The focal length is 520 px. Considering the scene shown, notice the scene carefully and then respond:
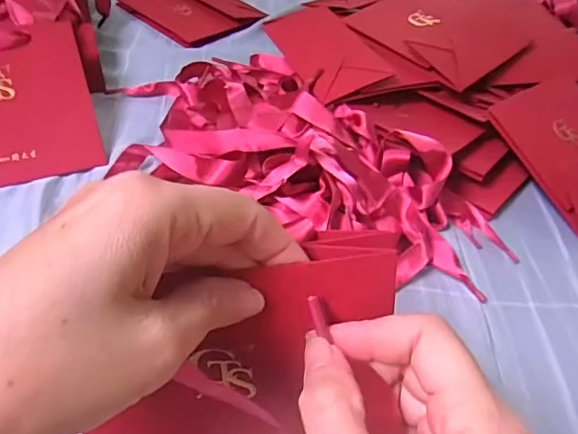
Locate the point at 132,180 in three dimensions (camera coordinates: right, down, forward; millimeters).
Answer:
(-44, -11, 144)

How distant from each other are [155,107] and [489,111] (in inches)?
11.82

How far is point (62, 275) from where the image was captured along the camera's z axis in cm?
12.5

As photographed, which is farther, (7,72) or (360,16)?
(360,16)

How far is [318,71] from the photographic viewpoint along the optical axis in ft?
1.48

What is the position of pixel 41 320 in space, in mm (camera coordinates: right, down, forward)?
(-58, 24, 120)

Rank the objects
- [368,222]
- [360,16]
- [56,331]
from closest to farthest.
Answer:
[56,331], [368,222], [360,16]

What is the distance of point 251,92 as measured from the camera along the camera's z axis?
0.45 meters

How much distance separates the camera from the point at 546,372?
0.34 m

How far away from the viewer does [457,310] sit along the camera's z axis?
1.215 feet

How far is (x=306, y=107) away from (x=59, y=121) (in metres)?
0.20

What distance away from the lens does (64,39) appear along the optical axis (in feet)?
1.43

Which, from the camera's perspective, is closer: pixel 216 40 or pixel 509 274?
pixel 509 274

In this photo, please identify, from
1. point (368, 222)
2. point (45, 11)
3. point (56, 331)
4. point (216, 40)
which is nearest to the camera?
point (56, 331)

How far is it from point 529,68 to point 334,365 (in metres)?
0.43

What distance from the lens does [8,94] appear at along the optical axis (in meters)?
0.41

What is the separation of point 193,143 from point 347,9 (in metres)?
0.23

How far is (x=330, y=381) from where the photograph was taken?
172 mm

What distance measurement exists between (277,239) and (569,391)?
0.852ft

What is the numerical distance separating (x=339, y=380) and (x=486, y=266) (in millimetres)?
265

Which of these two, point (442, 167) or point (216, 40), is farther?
point (216, 40)

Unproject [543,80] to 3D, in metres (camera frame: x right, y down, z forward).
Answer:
(0.240, -0.130, 0.498)

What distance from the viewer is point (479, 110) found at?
449 millimetres
